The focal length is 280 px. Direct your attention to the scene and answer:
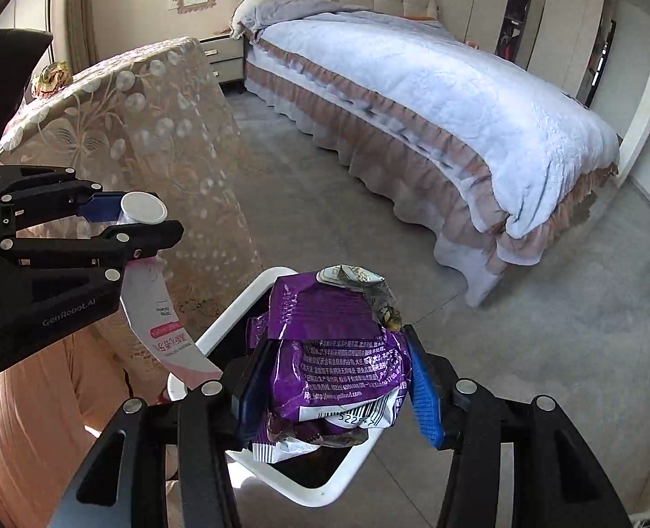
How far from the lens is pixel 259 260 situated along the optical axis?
21.70 inches

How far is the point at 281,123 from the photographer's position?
4.048ft

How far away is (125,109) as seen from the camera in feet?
0.681

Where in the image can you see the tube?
(157,304)

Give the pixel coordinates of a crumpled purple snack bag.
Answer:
(335,331)

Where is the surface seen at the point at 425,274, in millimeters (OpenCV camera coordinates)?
(264, 28, 708)

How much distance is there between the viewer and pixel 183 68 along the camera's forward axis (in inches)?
10.66

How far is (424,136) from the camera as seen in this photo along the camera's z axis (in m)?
0.555

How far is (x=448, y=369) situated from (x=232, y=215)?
414 millimetres

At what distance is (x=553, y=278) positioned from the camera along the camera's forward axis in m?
0.722

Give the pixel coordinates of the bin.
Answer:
(230, 318)

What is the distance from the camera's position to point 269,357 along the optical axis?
0.305ft

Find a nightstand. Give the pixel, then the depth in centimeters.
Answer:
[223, 57], 127.2 centimeters

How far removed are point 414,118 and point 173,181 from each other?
52.2 cm

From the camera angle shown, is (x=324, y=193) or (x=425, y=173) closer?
(x=425, y=173)

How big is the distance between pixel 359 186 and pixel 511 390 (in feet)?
2.537

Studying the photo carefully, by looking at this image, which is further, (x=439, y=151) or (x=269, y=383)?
(x=439, y=151)

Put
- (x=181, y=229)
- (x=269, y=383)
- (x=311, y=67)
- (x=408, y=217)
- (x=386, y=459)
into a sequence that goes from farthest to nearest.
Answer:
(x=311, y=67), (x=408, y=217), (x=386, y=459), (x=181, y=229), (x=269, y=383)

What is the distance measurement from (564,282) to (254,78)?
184.6cm

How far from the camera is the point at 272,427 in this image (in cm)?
8.8

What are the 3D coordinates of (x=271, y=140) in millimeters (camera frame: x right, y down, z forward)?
(-234, -531, 1122)
